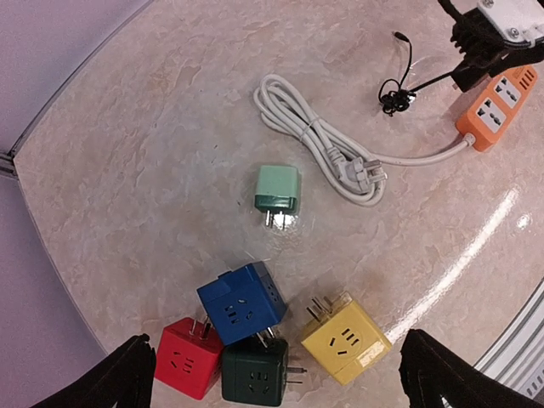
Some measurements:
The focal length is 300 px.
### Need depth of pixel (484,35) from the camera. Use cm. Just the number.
12.6

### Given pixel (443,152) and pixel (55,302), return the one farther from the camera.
pixel (55,302)

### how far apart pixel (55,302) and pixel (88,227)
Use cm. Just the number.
14.0

